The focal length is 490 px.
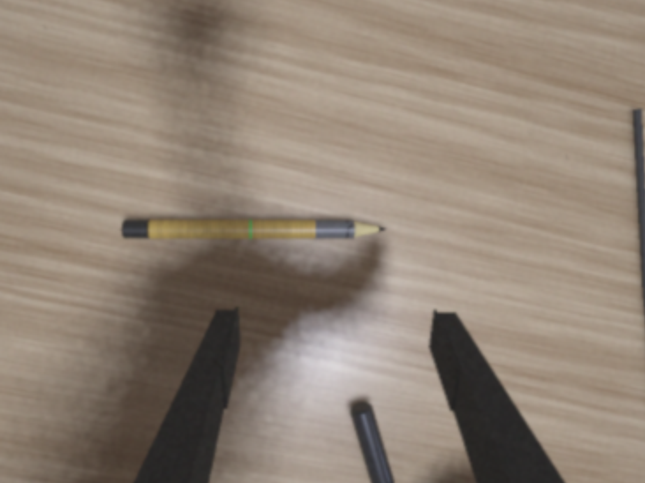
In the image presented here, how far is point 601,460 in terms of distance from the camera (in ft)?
0.951

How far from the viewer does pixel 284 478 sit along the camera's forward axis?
0.269 meters

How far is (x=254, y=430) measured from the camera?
0.868ft

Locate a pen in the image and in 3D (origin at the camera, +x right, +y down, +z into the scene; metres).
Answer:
(244, 228), at (-0.039, -0.007, 0.246)

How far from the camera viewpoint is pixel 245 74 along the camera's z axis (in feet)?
0.820

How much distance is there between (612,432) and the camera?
28.9 centimetres

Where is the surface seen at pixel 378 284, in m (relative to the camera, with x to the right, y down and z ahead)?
(0.029, 0.022, 0.267)

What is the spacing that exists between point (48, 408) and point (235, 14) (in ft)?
0.727

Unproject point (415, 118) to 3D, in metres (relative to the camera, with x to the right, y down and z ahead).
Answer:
(0.049, -0.066, 0.262)

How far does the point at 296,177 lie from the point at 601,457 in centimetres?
23.0

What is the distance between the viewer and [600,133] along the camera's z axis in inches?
10.85

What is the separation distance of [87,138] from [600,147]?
27.4 centimetres

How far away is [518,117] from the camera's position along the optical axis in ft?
0.884

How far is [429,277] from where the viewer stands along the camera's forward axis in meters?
0.270
